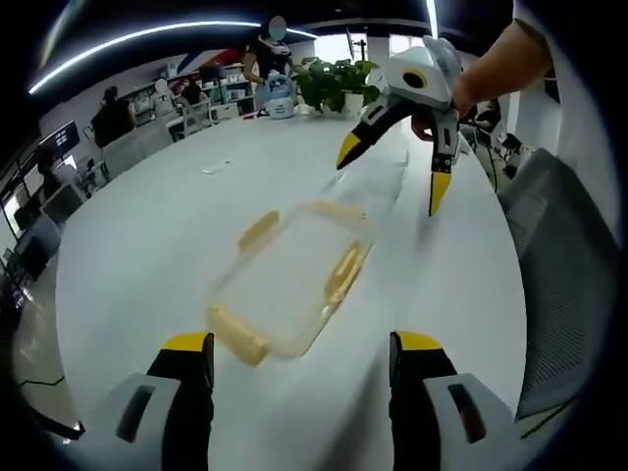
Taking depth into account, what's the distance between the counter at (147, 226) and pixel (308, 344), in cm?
32.7 cm.
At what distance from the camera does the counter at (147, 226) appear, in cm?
28.0 cm.
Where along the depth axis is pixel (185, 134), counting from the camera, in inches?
84.7 in.
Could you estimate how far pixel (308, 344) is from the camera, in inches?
5.8 in.
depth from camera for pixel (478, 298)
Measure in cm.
15.8 cm.
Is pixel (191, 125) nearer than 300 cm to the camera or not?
Yes.
